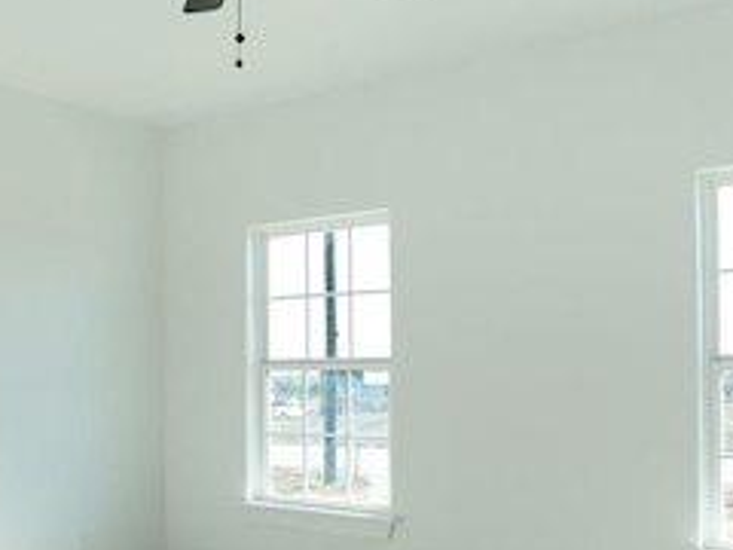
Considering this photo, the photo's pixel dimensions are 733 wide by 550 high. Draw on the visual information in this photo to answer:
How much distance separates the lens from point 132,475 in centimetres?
508

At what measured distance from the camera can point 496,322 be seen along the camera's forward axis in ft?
14.1

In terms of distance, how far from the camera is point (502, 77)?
4.39m

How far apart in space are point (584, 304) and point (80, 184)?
2.57 meters

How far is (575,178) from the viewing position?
4.19 meters

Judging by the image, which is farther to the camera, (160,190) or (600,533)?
(160,190)

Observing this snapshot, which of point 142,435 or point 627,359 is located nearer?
point 627,359

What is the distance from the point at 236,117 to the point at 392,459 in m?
2.00

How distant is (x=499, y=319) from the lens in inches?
169

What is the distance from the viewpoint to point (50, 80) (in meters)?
4.53

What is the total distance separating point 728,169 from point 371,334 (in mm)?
1696

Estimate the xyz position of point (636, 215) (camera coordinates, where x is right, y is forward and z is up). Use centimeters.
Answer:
(103, 404, 21)

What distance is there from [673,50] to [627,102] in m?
0.24

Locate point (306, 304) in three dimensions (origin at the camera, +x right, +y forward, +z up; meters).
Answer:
(-0.32, 5.02, -0.16)

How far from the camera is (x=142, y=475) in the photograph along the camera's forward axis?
514 cm

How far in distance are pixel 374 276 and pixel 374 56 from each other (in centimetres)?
104

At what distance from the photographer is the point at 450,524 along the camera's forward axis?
14.2 feet

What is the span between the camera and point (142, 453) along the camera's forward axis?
203 inches

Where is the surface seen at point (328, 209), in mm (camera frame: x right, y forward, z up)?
(-209, 4839, 310)

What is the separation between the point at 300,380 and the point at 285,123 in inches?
51.7

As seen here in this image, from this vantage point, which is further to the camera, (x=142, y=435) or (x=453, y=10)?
(x=142, y=435)
